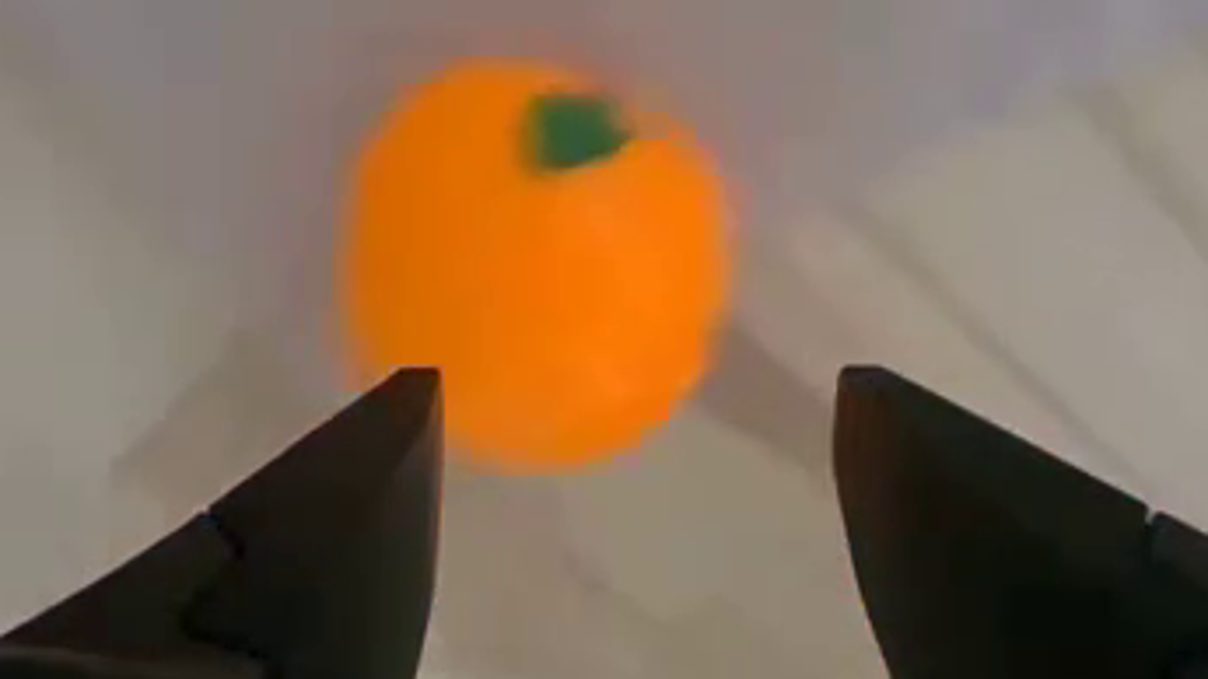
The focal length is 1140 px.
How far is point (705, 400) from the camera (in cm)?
20.5
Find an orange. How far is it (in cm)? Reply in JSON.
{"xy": [537, 211], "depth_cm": 14.1}
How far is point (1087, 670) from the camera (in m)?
0.07
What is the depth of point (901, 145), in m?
0.19
